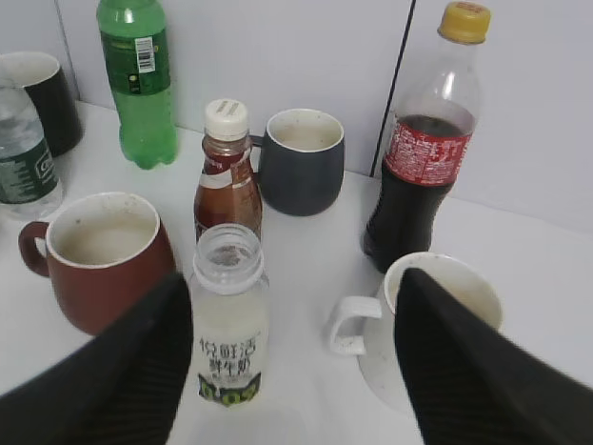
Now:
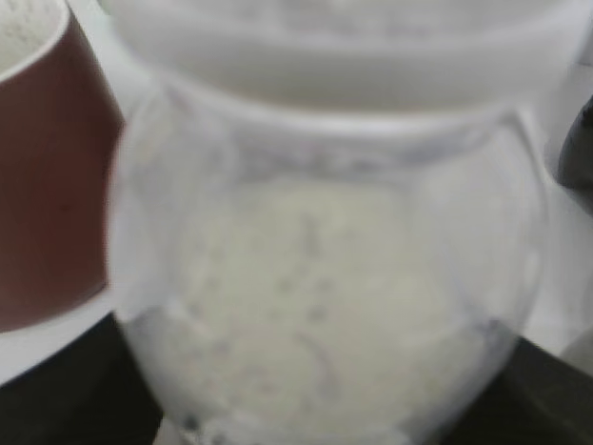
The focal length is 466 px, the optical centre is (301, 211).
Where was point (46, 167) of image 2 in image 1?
[154, 270]
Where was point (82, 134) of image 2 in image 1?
[163, 256]
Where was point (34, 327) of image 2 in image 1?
hidden
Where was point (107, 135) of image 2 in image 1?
[169, 254]
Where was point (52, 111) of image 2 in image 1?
[157, 252]
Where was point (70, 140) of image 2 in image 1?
[161, 259]
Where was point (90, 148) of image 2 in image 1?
[165, 260]
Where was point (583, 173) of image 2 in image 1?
[369, 248]
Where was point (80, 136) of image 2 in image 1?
[163, 257]
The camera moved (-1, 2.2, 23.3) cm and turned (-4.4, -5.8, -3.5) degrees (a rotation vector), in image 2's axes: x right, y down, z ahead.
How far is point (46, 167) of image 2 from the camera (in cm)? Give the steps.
In image 1: (154, 270)
Lens distortion: small
Without the rotation = (154, 270) rotated by (4.4, 5.8, 3.5) degrees = (203, 225)
Parallax in x = 203 - 46 = 157 px
Pixels from centre = 203 - 301 = -98 px
Depth = (focal length × move right - pixels from centre × move ahead) / parallax = (466 × (-1) - (-98) × 23.3) / 157 = (-466 - (-2283.4)) / 157 = 1817.4 / 157 = 11.6 cm
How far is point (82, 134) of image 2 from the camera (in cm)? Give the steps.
In image 1: (163, 256)
Lens distortion: small
Without the rotation = (163, 256) rotated by (4.4, 5.8, 3.5) degrees = (212, 213)
Parallax in x = 212 - 82 = 130 px
Pixels from centre = 212 - 301 = -89 px
Depth = (focal length × move right - pixels from centre × move ahead) / parallax = (466 × (-1) - (-89) × 23.3) / 130 = (-466 - (-2073.7)) / 130 = 1607.7 / 130 = 12.4 cm
